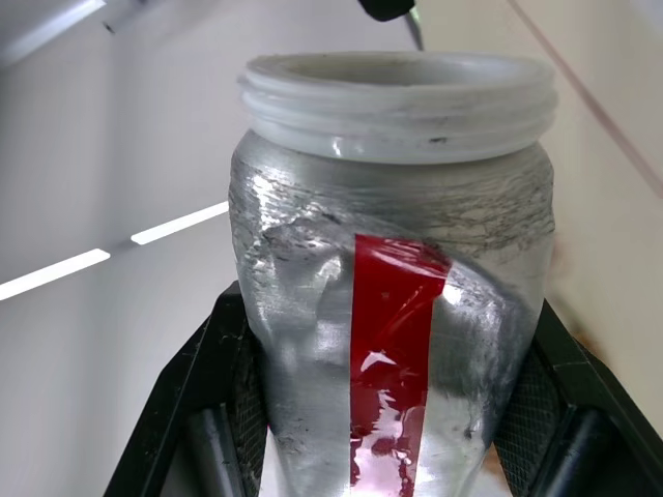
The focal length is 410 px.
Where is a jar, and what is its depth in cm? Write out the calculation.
Position in the image: (388, 312)
Edges: (238, 273), (544, 277)
Apparent span = sqrt((544 - 238)^2 + (277 - 273)^2) = 306 px
True span ≈ 4.7 cm
Distance from the camera = focal length * true span / apparent span = 410 * 4.7 / 306 = 6.3 cm
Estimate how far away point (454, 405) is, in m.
0.065
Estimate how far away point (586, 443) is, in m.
0.058
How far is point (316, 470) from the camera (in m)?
0.076
